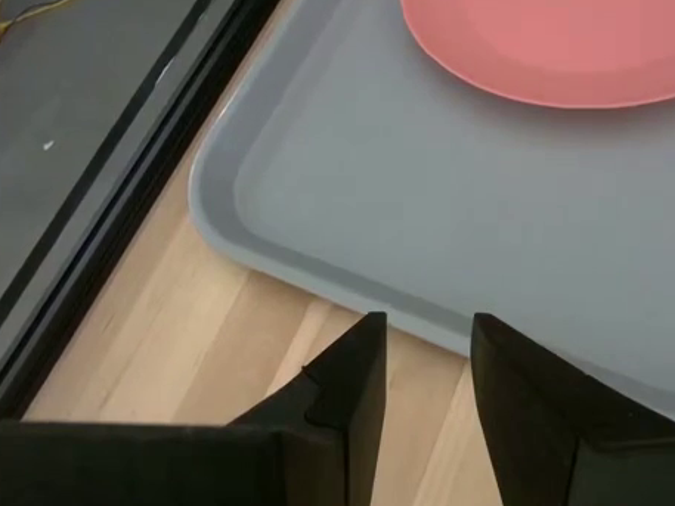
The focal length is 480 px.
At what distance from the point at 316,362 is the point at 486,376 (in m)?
0.033

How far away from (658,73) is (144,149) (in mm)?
349

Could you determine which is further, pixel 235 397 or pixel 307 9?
pixel 307 9

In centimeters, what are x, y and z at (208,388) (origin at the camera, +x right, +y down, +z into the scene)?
(-7.7, 8.2, 29.7)

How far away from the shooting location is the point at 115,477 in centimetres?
3.8

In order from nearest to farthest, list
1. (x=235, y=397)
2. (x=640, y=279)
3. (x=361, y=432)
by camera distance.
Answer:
(x=361, y=432), (x=640, y=279), (x=235, y=397)

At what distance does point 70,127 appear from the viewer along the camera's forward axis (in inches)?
71.22

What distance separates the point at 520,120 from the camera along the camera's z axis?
288mm

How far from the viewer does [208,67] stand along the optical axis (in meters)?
0.387

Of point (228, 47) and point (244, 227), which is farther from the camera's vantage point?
point (228, 47)

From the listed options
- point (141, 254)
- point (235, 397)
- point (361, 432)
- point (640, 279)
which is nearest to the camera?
point (361, 432)

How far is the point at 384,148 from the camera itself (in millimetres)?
315

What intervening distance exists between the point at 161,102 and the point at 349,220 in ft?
0.637

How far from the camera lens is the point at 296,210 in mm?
320

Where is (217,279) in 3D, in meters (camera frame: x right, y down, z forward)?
(-0.077, 0.017, 0.321)

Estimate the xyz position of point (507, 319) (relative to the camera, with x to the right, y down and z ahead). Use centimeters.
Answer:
(9.1, 3.6, 24.8)

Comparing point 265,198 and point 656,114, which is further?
point 265,198

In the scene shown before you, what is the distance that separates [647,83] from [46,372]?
1.365 ft

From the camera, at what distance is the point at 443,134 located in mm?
304

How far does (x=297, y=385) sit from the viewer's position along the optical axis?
7.1 centimetres

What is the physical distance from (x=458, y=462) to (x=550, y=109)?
212 mm

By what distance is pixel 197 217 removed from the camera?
0.311 m

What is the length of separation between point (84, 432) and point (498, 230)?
257mm
